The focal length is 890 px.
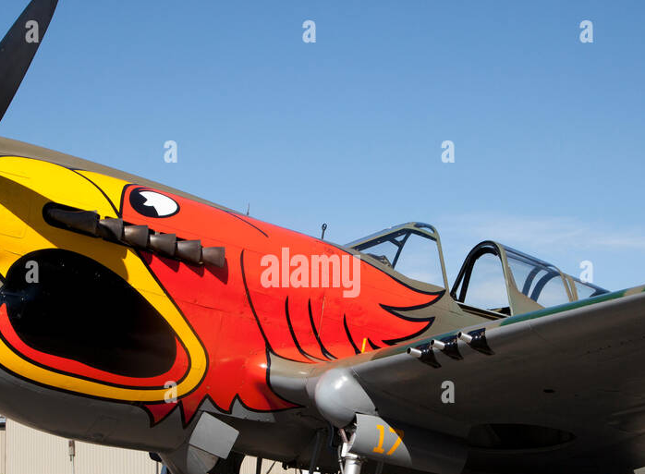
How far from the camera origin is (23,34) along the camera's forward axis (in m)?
5.93

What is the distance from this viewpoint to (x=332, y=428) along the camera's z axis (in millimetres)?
6676

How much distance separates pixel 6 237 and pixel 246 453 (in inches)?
94.3

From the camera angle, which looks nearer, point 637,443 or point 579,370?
point 579,370

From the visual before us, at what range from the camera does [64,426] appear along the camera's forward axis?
234 inches

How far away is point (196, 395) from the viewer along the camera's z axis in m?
6.17

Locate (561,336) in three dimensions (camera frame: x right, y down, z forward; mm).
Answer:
(1390, 583, 5172)

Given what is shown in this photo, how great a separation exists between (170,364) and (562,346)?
260 centimetres

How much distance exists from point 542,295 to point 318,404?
9.06ft

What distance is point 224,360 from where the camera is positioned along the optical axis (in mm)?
6273

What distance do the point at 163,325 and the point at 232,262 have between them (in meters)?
0.74

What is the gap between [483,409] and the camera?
20.4ft

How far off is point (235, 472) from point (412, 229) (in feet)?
8.55

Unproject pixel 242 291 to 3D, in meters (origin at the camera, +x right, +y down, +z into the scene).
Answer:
(-0.58, 0.40, 6.44)

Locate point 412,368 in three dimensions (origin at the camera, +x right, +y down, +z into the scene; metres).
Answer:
(0.58, 0.85, 5.74)

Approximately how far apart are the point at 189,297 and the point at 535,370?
7.79 feet

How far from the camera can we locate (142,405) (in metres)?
5.98

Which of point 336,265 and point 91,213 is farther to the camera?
point 336,265

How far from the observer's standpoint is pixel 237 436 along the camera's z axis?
251 inches

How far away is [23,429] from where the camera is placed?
49.8 metres

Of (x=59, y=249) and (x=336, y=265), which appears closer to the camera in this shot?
(x=59, y=249)
